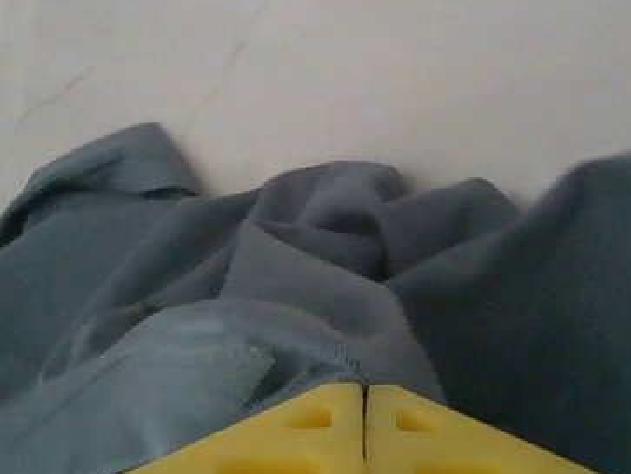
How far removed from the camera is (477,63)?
25.4 centimetres

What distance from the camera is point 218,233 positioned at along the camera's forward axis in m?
0.297

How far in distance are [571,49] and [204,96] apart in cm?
18.6

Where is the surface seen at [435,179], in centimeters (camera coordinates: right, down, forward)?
(4.6, -2.2, 26.0)

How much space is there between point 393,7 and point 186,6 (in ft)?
0.442

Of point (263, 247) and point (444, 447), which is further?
point (263, 247)

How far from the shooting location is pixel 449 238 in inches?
9.23

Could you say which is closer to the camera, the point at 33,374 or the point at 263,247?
the point at 263,247

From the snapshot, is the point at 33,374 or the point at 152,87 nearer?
the point at 33,374

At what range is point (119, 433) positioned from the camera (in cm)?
16.7

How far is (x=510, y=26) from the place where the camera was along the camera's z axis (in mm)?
247

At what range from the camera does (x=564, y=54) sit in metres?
0.233

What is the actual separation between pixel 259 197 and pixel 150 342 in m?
0.131

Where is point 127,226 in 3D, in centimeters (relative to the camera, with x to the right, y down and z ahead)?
(-8.8, -0.5, 32.9)

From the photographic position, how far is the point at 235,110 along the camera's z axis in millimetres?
331

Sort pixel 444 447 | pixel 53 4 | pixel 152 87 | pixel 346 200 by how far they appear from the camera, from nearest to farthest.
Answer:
pixel 444 447 < pixel 346 200 < pixel 152 87 < pixel 53 4

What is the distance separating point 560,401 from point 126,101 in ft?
0.929

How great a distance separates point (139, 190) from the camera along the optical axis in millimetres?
340

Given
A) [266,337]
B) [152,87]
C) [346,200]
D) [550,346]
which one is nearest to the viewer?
[266,337]

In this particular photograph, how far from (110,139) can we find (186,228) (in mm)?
97

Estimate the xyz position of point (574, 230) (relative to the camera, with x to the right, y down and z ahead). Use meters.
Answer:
(0.082, -0.002, 0.213)

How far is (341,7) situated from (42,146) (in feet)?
0.751

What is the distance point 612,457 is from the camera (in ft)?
0.647
